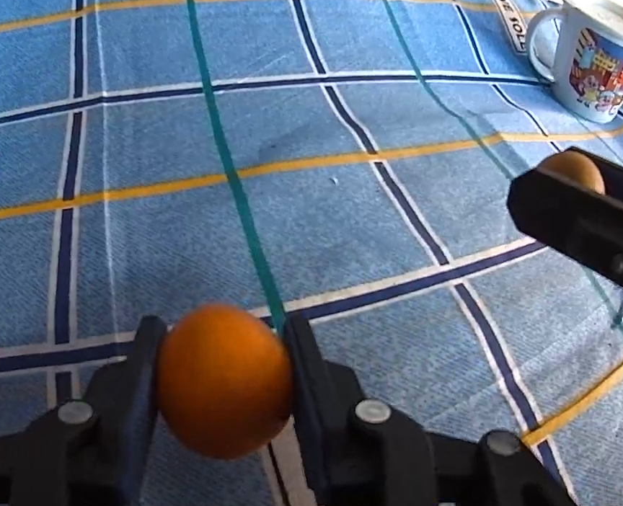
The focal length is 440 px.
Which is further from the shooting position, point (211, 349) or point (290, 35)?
point (290, 35)

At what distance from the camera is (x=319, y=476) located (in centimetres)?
7.4

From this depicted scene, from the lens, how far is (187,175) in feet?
0.66

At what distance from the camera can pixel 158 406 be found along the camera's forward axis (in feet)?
0.31

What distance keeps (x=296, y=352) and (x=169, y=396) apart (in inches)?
1.25

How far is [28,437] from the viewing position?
2.43 inches

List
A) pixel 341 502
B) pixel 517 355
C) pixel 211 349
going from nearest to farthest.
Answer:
pixel 341 502 < pixel 211 349 < pixel 517 355

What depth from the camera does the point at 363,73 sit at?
285 mm

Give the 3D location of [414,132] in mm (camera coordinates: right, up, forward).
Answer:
(63, 70, 251)

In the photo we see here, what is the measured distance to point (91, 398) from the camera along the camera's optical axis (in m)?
0.08

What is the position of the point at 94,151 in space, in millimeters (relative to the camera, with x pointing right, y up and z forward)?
(-110, 52, 202)

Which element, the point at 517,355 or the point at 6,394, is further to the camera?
the point at 517,355

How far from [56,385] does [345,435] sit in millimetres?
101

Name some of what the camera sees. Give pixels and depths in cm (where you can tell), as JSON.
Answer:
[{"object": "printed mug", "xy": [595, 64]}, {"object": "blue checked cloth", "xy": [165, 129], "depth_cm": 22.1}, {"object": "orange", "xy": [224, 392], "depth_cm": 9.1}]

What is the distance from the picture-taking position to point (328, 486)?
0.230ft

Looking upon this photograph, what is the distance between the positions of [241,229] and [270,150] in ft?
0.19

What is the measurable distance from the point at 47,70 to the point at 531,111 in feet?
1.14

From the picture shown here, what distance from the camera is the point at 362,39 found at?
0.29m
